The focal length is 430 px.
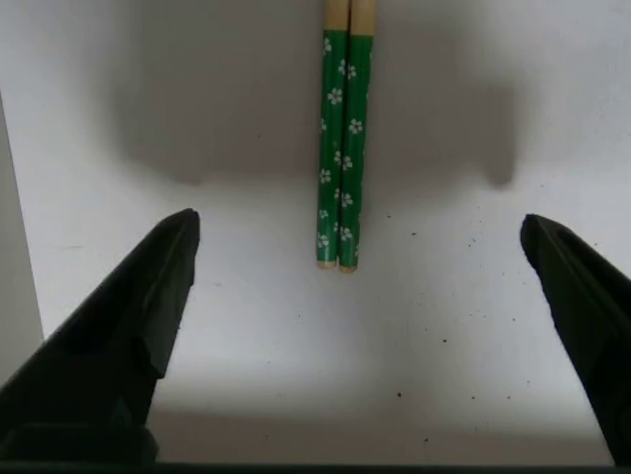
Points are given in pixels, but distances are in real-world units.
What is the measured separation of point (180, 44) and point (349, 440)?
0.174m

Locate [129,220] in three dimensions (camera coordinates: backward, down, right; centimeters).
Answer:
(-15.8, -0.6, -6.7)

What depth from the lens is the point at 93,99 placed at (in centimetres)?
14.2

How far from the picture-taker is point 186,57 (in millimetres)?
136

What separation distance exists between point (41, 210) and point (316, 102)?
10.6 centimetres

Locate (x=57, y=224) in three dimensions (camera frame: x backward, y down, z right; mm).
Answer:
(-160, -5, -94)

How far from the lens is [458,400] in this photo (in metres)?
0.185

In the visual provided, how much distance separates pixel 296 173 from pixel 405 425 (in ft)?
0.408

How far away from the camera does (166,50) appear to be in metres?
0.136

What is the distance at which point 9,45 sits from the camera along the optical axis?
0.446ft

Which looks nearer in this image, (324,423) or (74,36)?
(74,36)

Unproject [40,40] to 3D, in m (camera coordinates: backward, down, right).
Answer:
(-0.135, -0.061, -0.085)

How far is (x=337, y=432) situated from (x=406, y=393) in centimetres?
3.8

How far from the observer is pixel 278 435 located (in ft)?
0.641

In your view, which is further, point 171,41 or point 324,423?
point 324,423

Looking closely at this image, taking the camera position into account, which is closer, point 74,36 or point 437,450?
point 74,36

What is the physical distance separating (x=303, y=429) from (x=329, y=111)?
5.49 inches

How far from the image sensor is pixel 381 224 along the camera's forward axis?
0.155 m

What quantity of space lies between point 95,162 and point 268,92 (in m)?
0.065

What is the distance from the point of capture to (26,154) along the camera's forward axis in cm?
15.0

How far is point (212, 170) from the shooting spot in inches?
5.89
